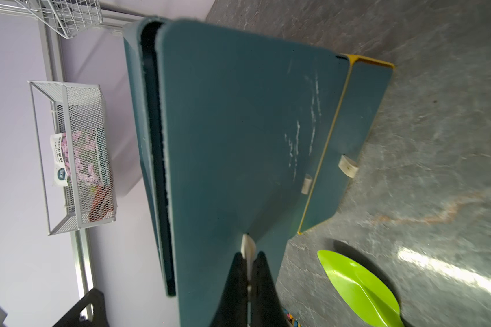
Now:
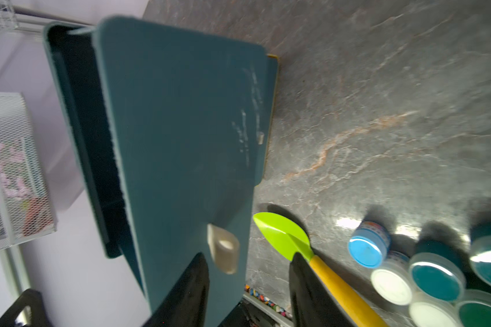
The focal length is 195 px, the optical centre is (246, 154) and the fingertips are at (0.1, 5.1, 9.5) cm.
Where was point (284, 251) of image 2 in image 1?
[355, 306]
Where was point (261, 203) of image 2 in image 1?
[328, 237]
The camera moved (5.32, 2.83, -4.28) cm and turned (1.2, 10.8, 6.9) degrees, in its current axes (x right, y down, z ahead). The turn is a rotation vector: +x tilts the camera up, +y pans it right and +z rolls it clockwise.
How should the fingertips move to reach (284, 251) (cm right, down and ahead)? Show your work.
In image 1: (355, 306)
Lens distortion: small
Without the rotation = (355, 306) rotated by (-1.2, -10.8, -6.9) degrees = (328, 288)
Disparity in x = 328 − 284 = 44 px
Pixels from centre = 328 − 246 = 82 px
Depth = (focal length × move right − pixels from centre × move ahead) / disparity = (195 × 5.32 − 82 × (-4.28)) / 44 = (1037.4 − (-350.96)) / 44 = 1388.36 / 44 = 31.6 cm
Right of the camera ≈ 6.2 cm
Down from the camera ≈ 14.6 cm
Offset = (right, down, depth) − fingertips = (6.2, 14.6, 31.6) − (0.1, 5.1, 9.5) = (6.1, 9.5, 22.1) cm
Would closing now pinch that exact spot? no
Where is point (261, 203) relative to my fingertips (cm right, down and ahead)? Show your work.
In image 1: (328, 237)
Lens distortion: small
Without the rotation = (328, 237) rotated by (-1.2, -10.8, -6.9) degrees = (297, 229)
Disparity in x = 297 − 261 = 36 px
Pixels from centre = 297 − 246 = 51 px
Depth = (focal length × move right − pixels from centre × move ahead) / disparity = (195 × 5.32 − 51 × (-4.28)) / 36 = (1037.4 − (-218.28)) / 36 = 1255.68 / 36 = 34.9 cm
Right of the camera ≈ 2.7 cm
Down from the camera ≈ 8.1 cm
Offset = (right, down, depth) − fingertips = (2.7, 8.1, 34.9) − (0.1, 5.1, 9.5) = (2.6, 3.0, 25.4) cm
Would closing now pinch that exact spot? no
